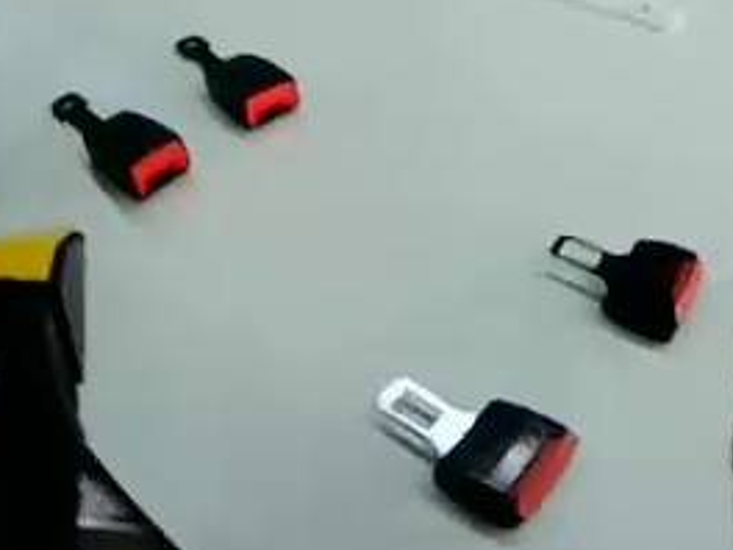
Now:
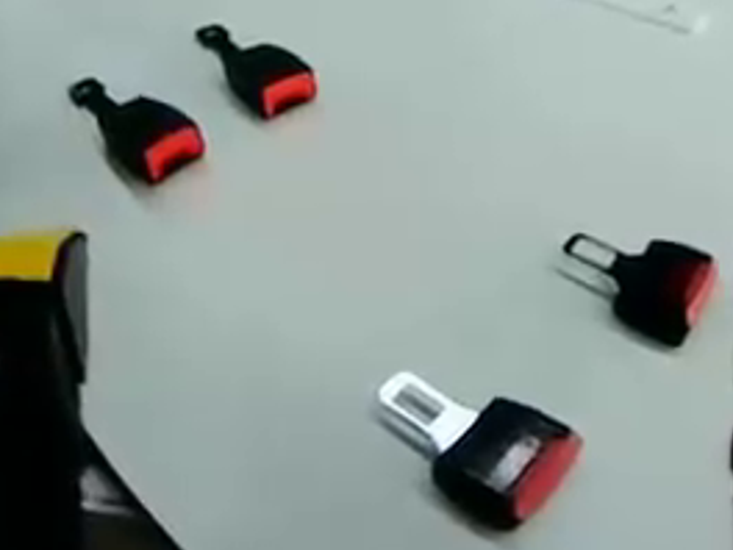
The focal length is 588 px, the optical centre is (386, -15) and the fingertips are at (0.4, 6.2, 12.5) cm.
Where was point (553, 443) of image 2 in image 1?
[551, 442]
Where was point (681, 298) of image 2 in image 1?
[669, 296]
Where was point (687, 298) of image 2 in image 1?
[674, 296]
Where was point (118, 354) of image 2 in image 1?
[110, 368]
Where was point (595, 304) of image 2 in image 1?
[583, 304]
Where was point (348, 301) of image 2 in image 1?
[337, 307]
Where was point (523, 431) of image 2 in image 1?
[521, 432]
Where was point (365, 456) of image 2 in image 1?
[362, 461]
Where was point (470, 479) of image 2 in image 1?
[471, 480]
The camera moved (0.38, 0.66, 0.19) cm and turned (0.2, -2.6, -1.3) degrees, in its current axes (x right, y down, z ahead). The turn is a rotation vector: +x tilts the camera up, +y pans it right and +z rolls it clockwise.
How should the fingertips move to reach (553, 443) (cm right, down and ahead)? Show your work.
In image 1: (551, 442)
Lens distortion: too large to triangulate
Estimated depth ≈ 16.7 cm
Right of the camera ≈ 6.4 cm
Down from the camera ≈ 17.5 cm
Offset = (right, down, depth) − fingertips = (6.4, 17.5, 16.7) − (0.4, 6.2, 12.5) = (6.0, 11.3, 4.2) cm
If I closed now, would that point be between the fingertips? no
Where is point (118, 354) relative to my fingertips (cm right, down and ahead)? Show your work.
In image 1: (110, 368)
Lens distortion: too large to triangulate
Estimated depth ≈ 22.4 cm
Right of the camera ≈ -13.1 cm
Down from the camera ≈ 18.1 cm
Offset = (right, down, depth) − fingertips = (-13.1, 18.1, 22.4) − (0.4, 6.2, 12.5) = (-13.5, 11.9, 9.9) cm
If I closed now, would that point be between the fingertips? no
